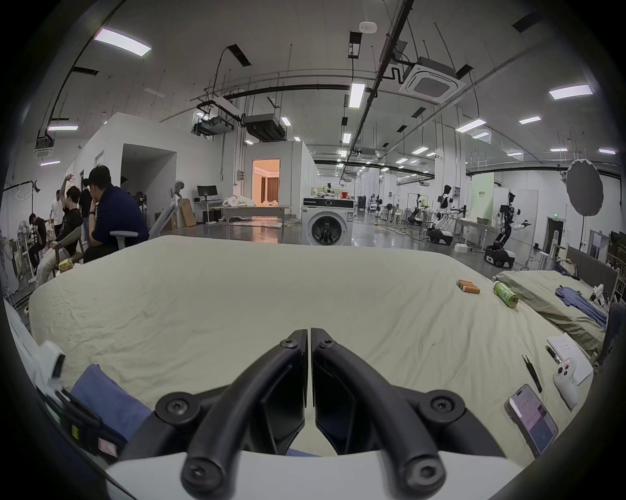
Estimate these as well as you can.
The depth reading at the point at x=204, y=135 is seventeen feet.
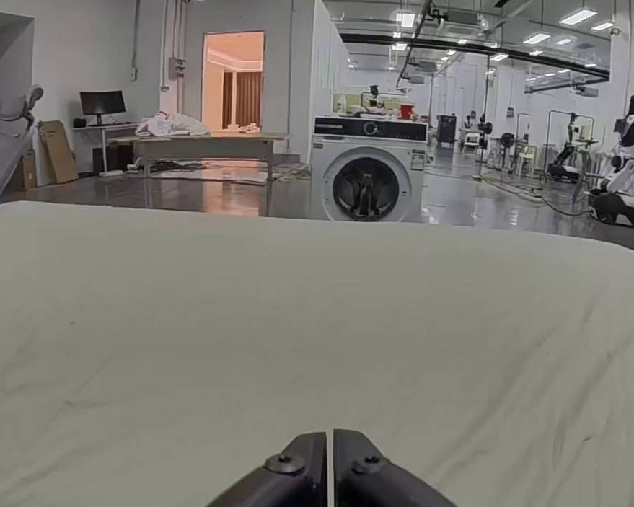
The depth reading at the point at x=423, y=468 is one foot.
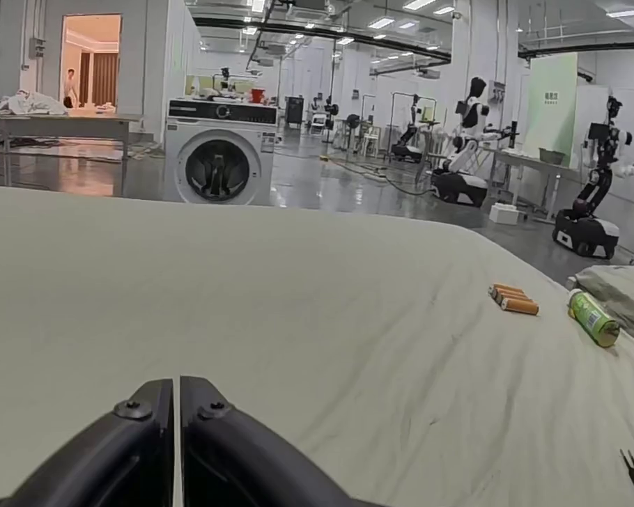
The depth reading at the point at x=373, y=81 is twenty-five feet.
